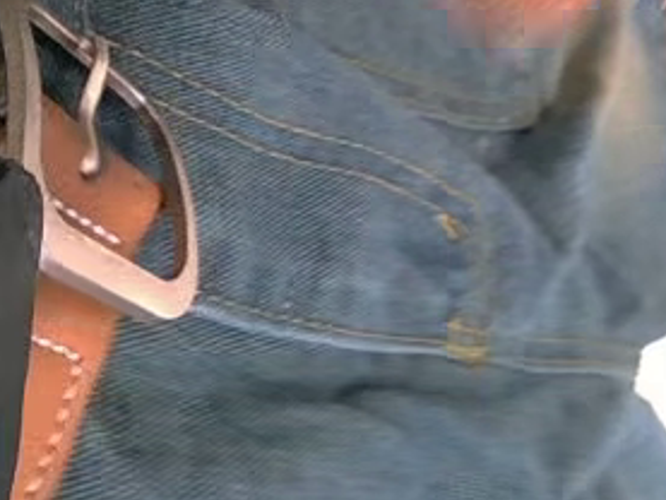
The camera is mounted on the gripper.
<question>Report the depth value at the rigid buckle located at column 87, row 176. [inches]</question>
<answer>4.6 inches</answer>
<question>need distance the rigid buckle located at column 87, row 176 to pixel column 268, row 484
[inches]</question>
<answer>2.8 inches</answer>
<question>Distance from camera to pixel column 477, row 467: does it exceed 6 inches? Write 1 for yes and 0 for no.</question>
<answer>1</answer>
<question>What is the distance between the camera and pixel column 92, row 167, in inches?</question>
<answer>4.7 inches</answer>
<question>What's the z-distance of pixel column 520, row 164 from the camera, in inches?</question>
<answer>10.3 inches</answer>
